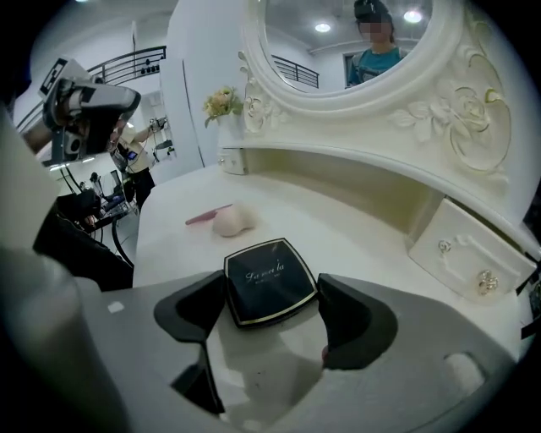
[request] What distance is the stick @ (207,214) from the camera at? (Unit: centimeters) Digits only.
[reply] 19.5
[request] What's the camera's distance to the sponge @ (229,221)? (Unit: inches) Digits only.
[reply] 5.8
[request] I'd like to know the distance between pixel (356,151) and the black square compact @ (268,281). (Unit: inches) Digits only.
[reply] 6.6
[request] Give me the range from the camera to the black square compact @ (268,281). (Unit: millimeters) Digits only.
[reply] 98
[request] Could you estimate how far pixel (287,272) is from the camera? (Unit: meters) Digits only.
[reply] 0.101
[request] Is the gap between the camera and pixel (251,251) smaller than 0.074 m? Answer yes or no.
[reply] no
